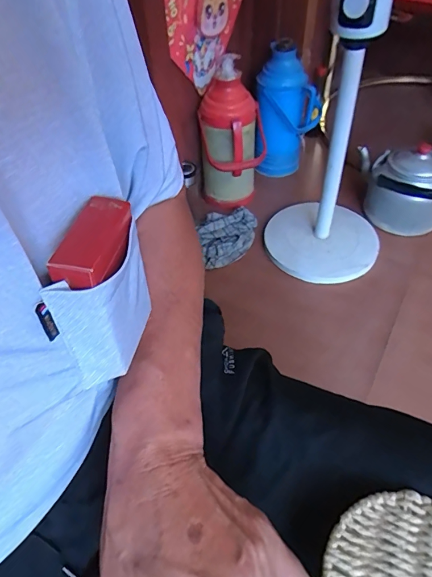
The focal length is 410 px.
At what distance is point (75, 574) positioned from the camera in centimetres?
27.1

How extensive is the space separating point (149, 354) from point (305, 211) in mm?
975

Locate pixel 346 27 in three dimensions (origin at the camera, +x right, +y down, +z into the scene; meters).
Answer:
(0.216, -0.431, 0.681)

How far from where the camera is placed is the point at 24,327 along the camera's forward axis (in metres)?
0.204

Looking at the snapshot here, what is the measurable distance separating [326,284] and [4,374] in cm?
92.8

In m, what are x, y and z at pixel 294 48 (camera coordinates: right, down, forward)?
(0.211, -0.649, 1.114)

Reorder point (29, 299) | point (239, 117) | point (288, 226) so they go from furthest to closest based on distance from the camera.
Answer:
1. point (288, 226)
2. point (239, 117)
3. point (29, 299)

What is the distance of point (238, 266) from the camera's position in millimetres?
1099

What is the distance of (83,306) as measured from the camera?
0.664 ft

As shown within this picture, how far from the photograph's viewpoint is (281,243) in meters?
1.116

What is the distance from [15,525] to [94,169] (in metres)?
0.209

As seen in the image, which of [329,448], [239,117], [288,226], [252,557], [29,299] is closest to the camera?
[29,299]

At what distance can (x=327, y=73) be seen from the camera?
140.8cm

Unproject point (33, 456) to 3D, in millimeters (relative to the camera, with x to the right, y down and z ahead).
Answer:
(-109, 100, 245)

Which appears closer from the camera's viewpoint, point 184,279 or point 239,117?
point 184,279

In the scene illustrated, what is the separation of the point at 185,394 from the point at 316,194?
120.0cm

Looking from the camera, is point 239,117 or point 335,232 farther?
point 335,232

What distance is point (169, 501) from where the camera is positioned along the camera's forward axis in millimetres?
229

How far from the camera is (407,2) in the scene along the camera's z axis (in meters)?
0.988

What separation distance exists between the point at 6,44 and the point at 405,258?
1.075 m

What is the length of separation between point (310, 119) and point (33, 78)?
1.238 meters

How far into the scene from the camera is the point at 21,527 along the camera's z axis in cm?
24.1

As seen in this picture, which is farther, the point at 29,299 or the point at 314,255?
the point at 314,255
